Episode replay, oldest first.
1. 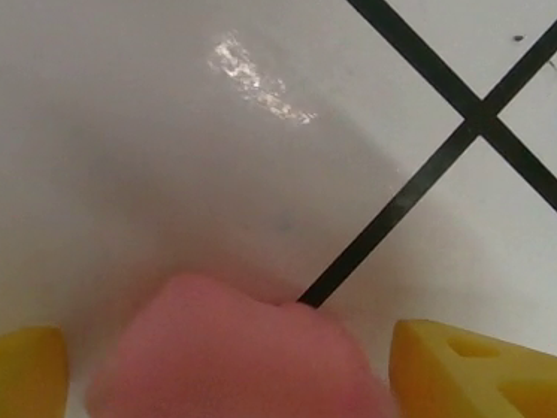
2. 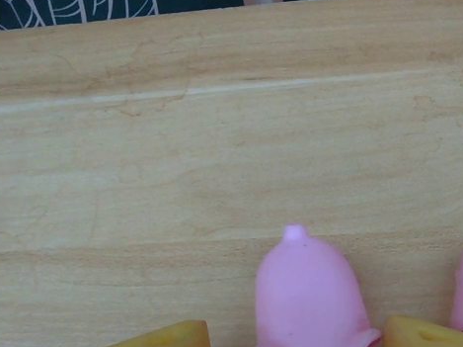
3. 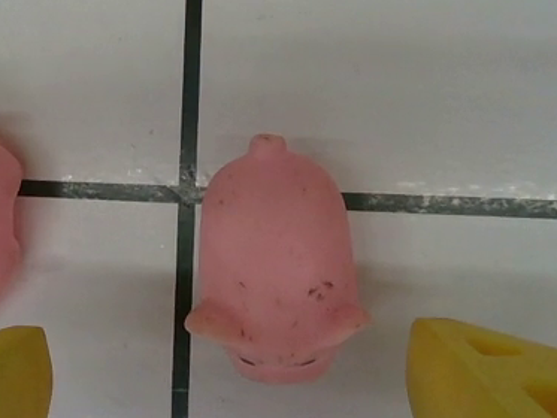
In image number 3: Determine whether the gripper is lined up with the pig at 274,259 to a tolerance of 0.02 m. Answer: Yes.
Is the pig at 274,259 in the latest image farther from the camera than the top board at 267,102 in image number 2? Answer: No.
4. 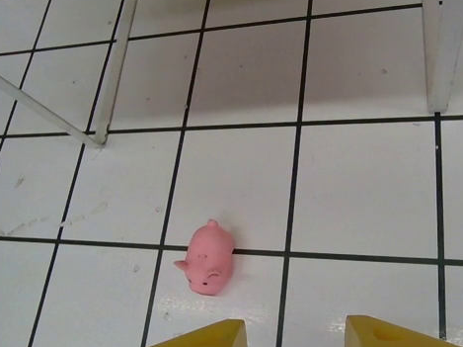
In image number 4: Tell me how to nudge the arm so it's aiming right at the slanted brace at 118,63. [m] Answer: Left by 0.162 m, up by 0.019 m.
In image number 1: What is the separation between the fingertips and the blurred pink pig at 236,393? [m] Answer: 0.010 m.
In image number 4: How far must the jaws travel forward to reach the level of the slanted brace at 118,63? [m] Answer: 0.317 m.
